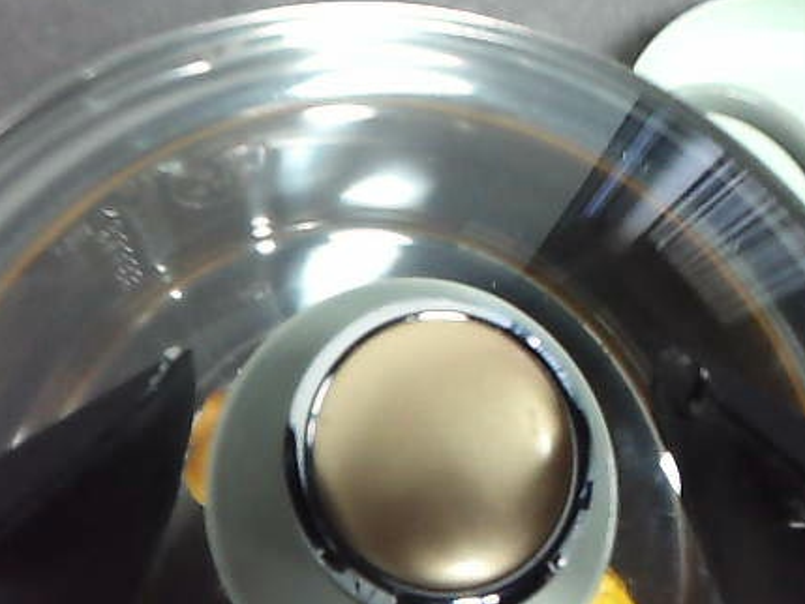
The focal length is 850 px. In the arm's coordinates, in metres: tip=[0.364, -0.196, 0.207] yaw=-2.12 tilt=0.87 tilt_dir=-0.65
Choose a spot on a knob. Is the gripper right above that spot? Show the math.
Knob: at (447, 454)
Going straight down, the gripper lands at: (426, 375)
Offset right in the image ~ 0.003 m
Offset up in the image ~ -0.014 m
Image right, in the arm's axes = (cos(yaw), sin(yaw)) = (cos(-2.12), sin(-2.12)) = (-0.522, -0.853)
Image up, in the arm's axes = (-sin(yaw), cos(yaw)) = (0.853, -0.522)
Move = offset right * image right + offset up * image up = 0.003 * (-0.522, -0.853) + (-0.014) * (0.853, -0.522) = (-0.014, 0.005) m
New position = tip + move = (0.364, -0.196) + (-0.014, 0.005) = (0.350, -0.191) m
Length of the move = sqrt((-0.014)**2 + 0.005**2) = 0.015 m
Lined up (within 0.02 m)? 0.015 < 0.02, so yes
